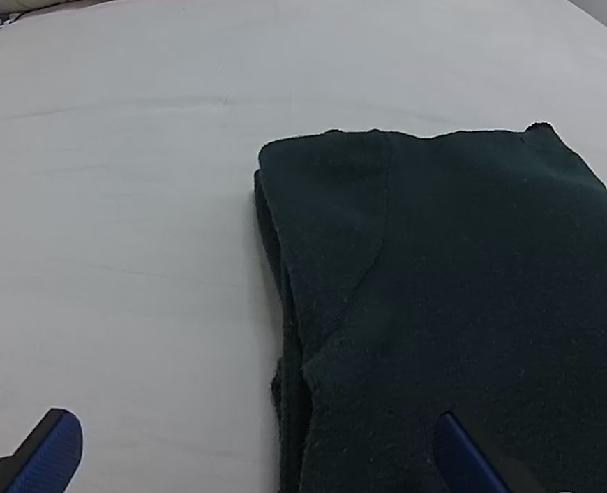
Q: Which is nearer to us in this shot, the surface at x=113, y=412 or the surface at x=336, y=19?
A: surface at x=113, y=412
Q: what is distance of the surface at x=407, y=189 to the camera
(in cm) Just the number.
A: 23.5
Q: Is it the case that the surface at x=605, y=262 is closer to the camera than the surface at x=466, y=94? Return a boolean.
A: True
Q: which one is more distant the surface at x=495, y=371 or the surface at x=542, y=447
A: surface at x=495, y=371
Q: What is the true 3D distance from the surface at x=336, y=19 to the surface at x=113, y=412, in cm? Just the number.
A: 55.1
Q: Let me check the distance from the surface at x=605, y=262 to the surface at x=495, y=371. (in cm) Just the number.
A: 10.2
